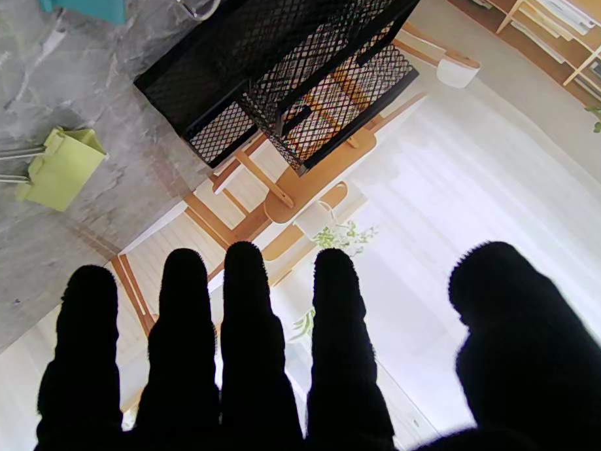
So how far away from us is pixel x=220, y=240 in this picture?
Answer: 0.489 meters
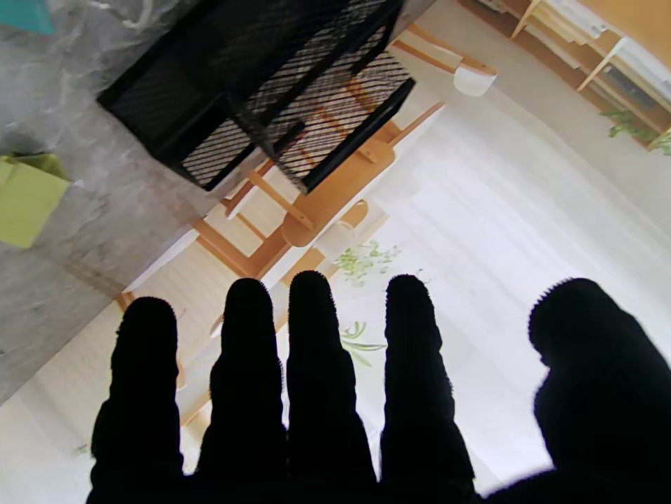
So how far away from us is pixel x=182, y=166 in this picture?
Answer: 0.279 meters
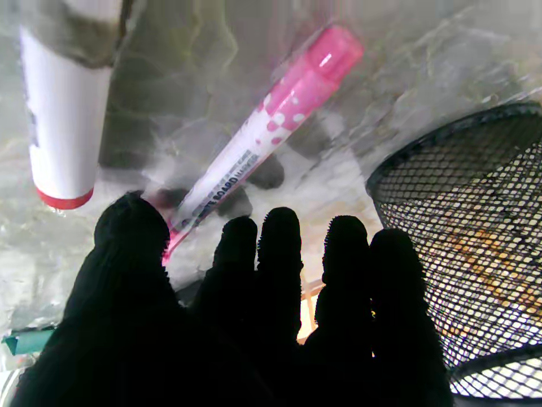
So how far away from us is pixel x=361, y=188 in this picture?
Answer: 0.164 meters
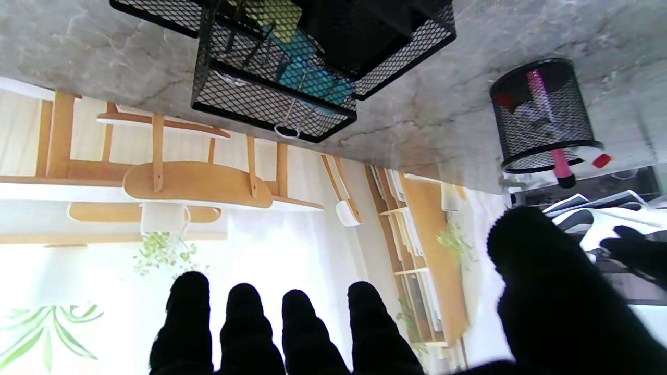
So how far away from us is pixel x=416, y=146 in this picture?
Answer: 0.506 meters
